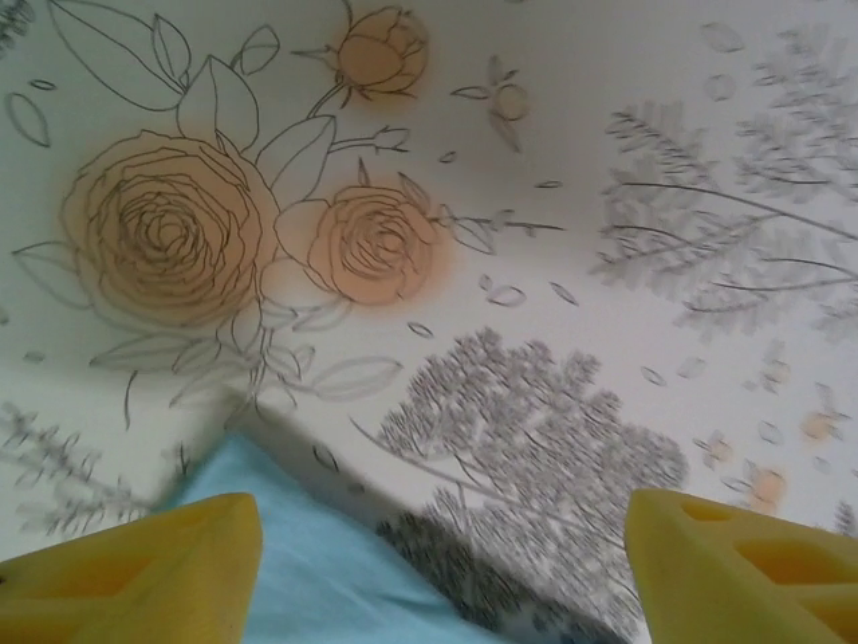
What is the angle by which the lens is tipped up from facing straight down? 18 degrees
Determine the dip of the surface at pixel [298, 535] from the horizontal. 2 degrees
